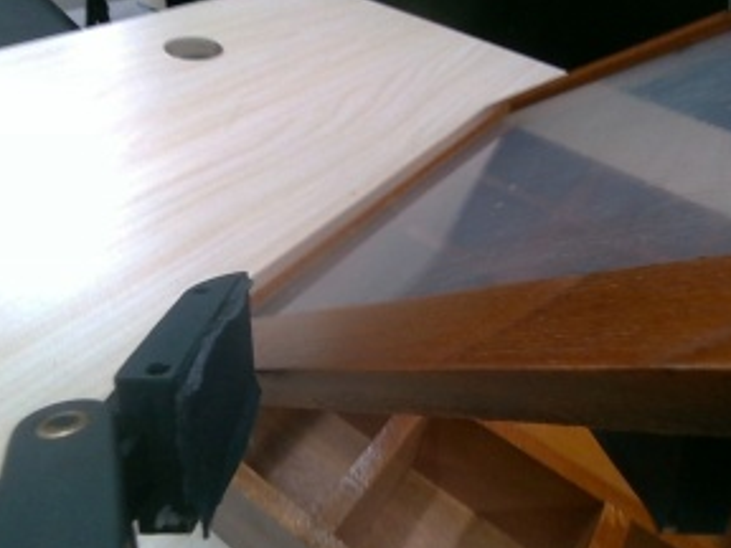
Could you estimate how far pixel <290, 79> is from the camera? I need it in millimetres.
454 mm

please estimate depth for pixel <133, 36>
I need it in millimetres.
476 mm

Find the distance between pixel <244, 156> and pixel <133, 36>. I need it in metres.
0.213 m

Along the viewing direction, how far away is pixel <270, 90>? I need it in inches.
17.2 in

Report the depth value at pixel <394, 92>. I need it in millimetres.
462 mm

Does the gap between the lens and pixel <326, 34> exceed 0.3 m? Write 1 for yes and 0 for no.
1

